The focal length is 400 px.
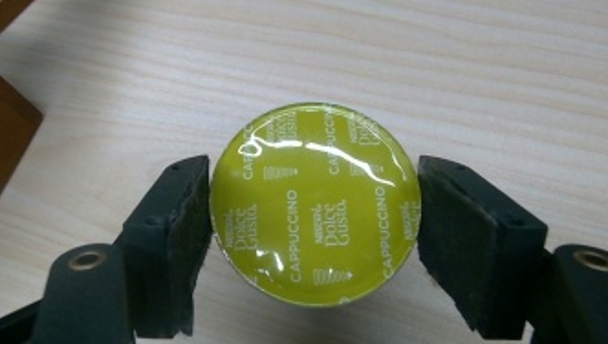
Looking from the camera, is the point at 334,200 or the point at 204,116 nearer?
the point at 334,200

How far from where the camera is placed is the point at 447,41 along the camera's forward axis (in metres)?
0.185

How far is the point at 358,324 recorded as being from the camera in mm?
137

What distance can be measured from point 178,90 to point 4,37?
0.095m

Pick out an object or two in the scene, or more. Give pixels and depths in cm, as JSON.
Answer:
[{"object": "round coffee capsule", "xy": [315, 204], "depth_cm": 8.7}]

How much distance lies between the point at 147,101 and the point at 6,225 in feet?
0.241

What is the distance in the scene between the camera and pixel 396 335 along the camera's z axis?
136 millimetres

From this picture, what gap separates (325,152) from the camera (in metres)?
0.090

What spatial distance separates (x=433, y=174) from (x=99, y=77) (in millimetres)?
155

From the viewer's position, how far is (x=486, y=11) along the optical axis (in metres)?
0.192

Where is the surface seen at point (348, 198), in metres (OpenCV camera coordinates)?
(0.010, 0.006, 0.087)

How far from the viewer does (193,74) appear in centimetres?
17.6

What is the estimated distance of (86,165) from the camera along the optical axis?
6.21 inches

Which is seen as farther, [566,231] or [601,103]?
[601,103]

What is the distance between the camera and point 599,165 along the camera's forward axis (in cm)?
16.2

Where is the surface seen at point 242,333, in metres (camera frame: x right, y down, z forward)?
(-0.021, 0.055, 0.135)

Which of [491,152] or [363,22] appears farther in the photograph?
[363,22]

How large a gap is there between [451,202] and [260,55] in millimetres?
126
